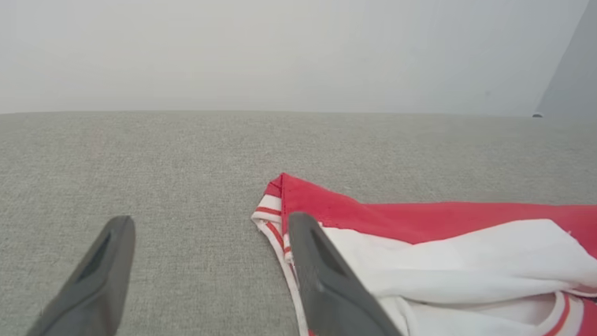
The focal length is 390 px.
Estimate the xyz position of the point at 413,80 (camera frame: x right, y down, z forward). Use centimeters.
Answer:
(18.8, -14.6, 70.0)

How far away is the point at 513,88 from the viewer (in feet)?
2.448

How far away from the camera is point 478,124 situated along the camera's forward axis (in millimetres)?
457

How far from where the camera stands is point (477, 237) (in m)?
0.223

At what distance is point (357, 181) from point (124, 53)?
0.448 m

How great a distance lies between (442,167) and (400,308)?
0.647ft

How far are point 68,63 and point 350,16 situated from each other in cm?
44.7

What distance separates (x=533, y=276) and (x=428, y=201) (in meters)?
0.109

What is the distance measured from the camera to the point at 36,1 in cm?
50.5

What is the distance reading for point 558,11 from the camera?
68.5 cm

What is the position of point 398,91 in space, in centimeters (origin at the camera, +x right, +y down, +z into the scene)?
(16.4, -12.9, 70.5)

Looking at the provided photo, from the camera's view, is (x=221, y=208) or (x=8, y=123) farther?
(x=8, y=123)

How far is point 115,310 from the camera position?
7.6 centimetres

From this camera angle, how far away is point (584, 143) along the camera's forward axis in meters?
0.438

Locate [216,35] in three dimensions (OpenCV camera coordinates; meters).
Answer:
(-0.125, -0.204, 0.592)

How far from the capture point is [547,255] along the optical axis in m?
0.208

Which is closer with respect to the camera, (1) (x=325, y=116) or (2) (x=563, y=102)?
(1) (x=325, y=116)

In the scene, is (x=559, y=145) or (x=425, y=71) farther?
(x=425, y=71)

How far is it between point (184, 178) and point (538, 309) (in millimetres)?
233

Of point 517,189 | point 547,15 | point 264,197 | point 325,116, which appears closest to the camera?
point 264,197

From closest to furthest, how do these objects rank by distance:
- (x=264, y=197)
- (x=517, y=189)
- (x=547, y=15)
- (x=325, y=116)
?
(x=264, y=197) → (x=517, y=189) → (x=325, y=116) → (x=547, y=15)

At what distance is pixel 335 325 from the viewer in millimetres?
77

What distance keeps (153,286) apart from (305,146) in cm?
20.0
